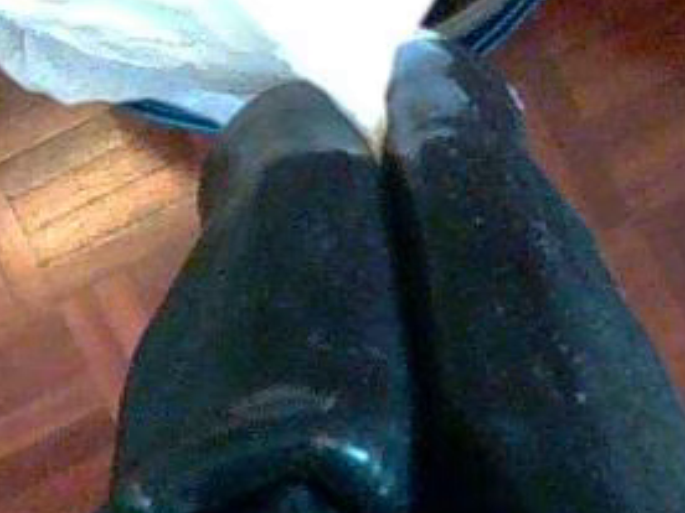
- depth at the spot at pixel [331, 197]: 2.5in.
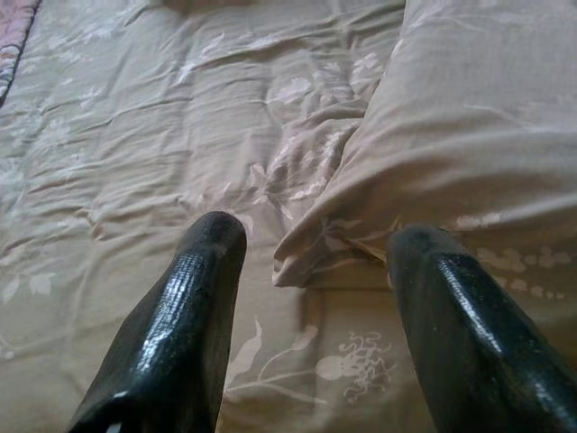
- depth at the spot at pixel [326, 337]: 14.0in.
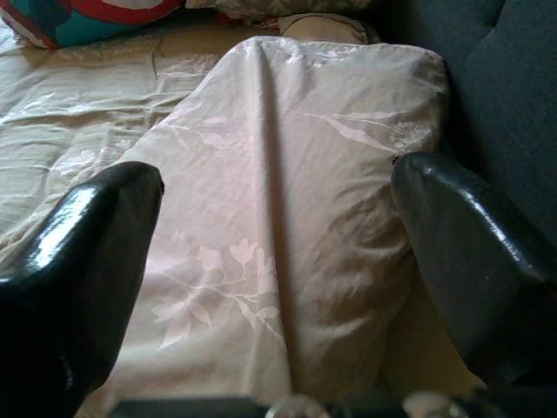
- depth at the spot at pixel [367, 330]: 10.4in.
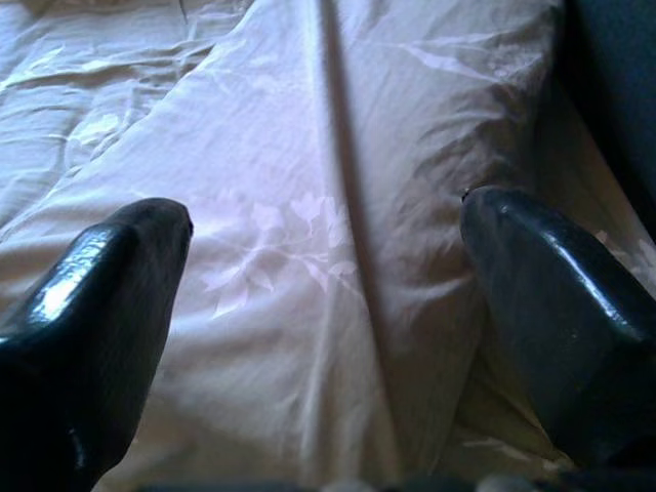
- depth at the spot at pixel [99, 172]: 13.8in.
